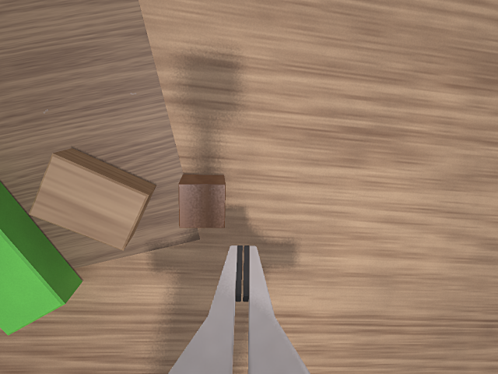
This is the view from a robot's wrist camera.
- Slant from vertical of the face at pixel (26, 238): 0 degrees
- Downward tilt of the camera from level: 74 degrees
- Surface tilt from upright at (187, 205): 90 degrees
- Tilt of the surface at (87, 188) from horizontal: 0 degrees
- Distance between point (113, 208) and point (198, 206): 4.6 centimetres
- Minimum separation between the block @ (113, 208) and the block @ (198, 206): 1.6 centimetres
